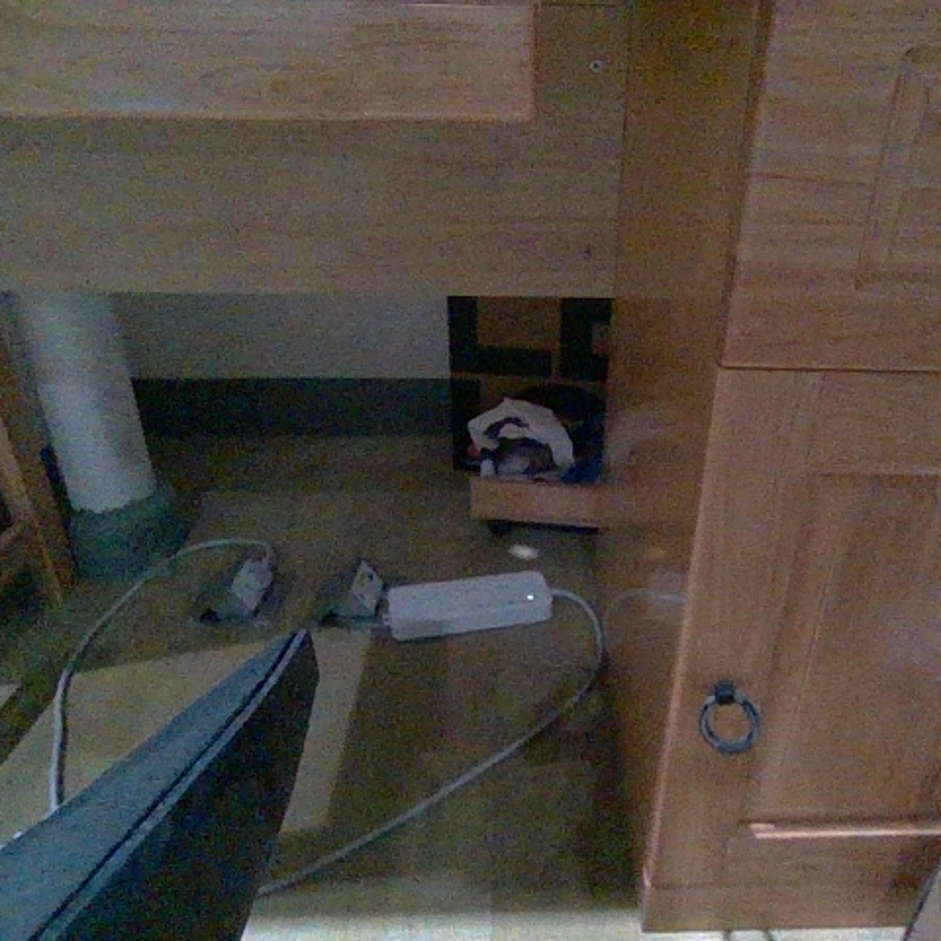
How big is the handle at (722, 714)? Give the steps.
True size ~ 4.6 cm
Edge pixels: (706, 698), (751, 744)
Size in the image = sqrt((751 - 706)**2 + (744 - 698)**2) = 64 px
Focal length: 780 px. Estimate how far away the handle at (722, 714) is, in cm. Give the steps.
Depth = focal length * true size / size in the image = 780 * 4.6 / 64 = 56.1 cm
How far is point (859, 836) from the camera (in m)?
0.607
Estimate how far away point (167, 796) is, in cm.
7.0
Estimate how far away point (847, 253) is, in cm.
39.2
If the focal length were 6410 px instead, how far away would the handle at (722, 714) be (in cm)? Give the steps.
Depth = focal length * true size / size in the image = 6410 * 4.6 / 64 = 460.7 cm
